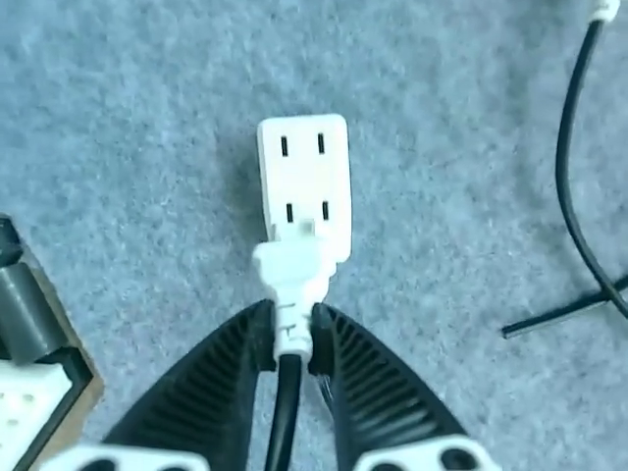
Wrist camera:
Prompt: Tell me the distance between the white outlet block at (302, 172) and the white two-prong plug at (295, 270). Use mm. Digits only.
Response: 34

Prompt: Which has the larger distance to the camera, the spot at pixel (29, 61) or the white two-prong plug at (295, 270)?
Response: spot at pixel (29, 61)

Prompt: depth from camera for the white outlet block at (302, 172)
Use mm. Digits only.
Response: 143

